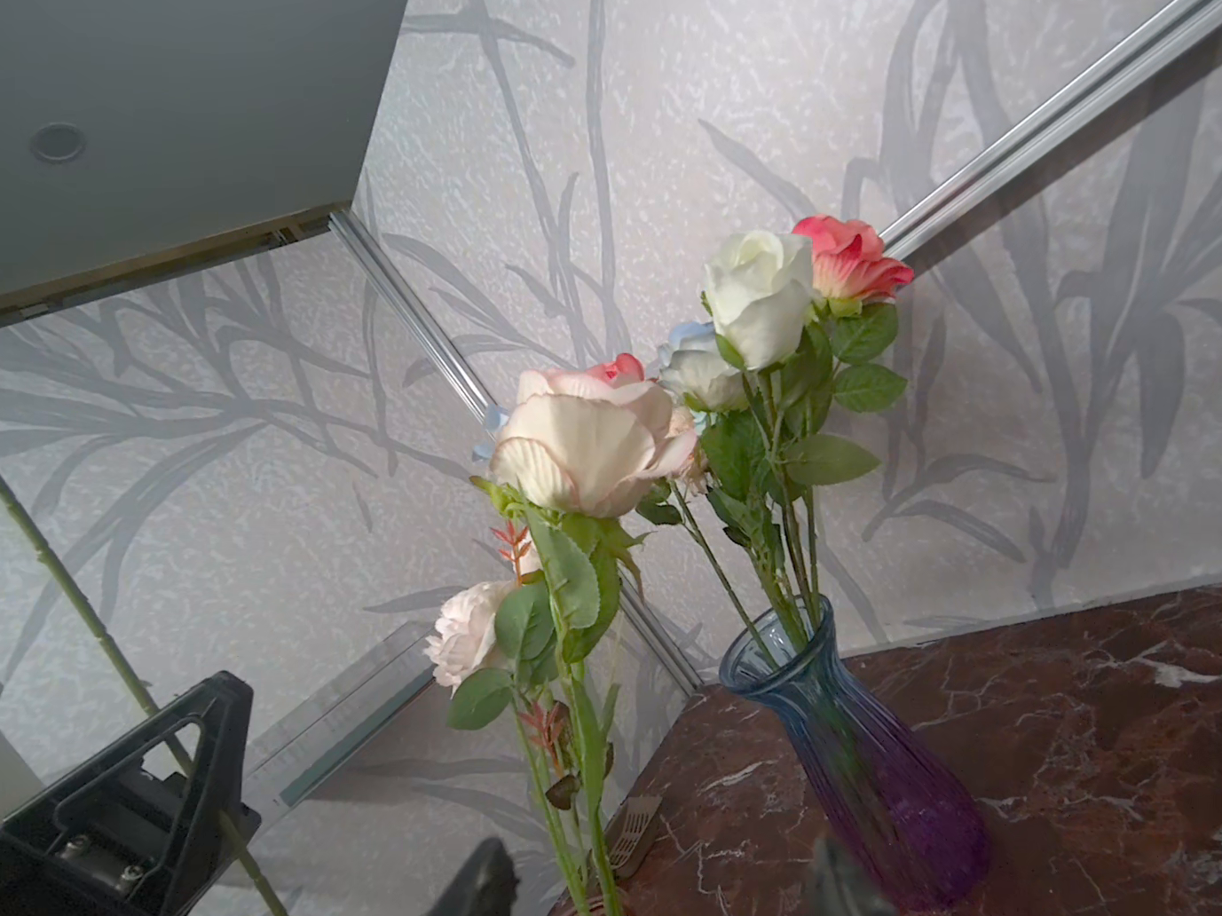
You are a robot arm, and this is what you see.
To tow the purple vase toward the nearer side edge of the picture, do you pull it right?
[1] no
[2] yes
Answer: [2] yes
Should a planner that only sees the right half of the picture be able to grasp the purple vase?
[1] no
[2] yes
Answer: [2] yes
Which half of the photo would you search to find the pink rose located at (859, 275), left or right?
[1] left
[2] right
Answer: [2] right
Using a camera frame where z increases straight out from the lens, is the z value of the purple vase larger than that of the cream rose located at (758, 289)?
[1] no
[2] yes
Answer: [2] yes
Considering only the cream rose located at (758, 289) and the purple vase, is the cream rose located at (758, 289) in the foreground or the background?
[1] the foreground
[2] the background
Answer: [1] the foreground
